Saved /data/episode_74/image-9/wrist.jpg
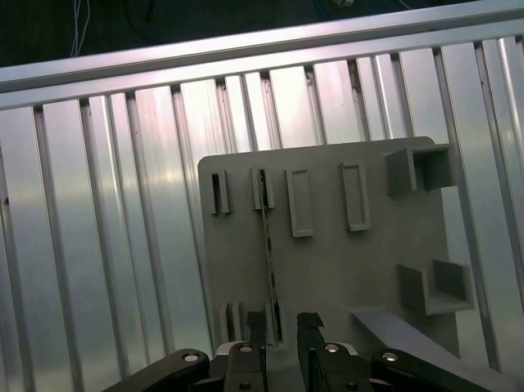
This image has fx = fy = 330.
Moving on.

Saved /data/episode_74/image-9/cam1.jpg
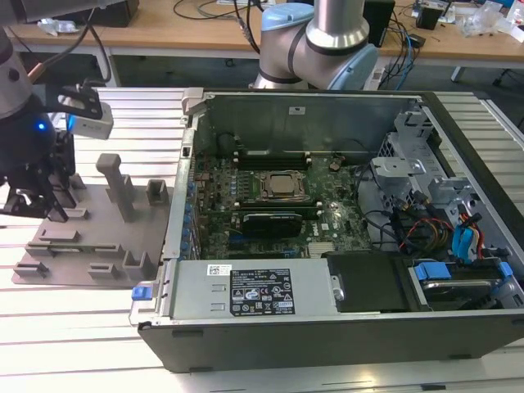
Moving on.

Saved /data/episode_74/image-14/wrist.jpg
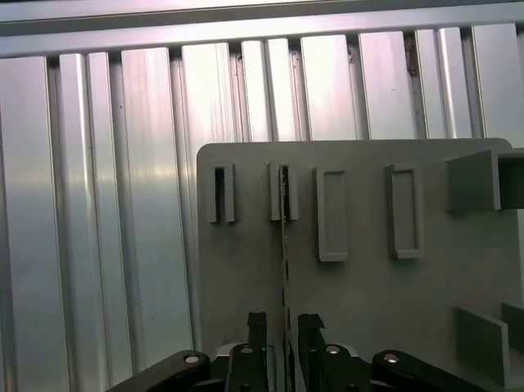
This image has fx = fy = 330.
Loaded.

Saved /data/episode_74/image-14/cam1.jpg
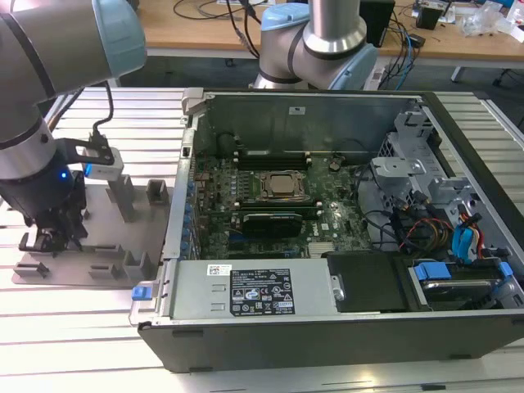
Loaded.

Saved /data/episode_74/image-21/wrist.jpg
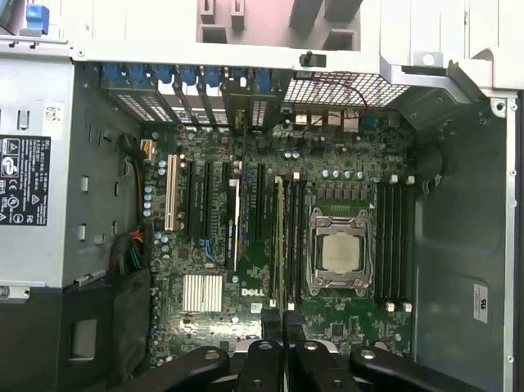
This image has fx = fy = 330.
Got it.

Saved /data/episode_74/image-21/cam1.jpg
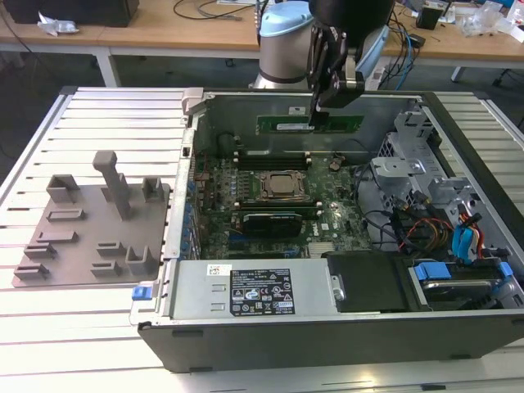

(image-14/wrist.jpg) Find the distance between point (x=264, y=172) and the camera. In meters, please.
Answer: Close to 0.203 meters.
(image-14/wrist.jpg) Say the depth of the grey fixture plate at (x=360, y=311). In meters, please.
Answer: That's 0.203 meters.
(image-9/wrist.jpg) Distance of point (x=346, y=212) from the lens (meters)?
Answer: Point (x=346, y=212) sits about 0.273 meters away.
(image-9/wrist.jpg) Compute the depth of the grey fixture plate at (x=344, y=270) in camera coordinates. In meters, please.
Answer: Around 0.274 meters.
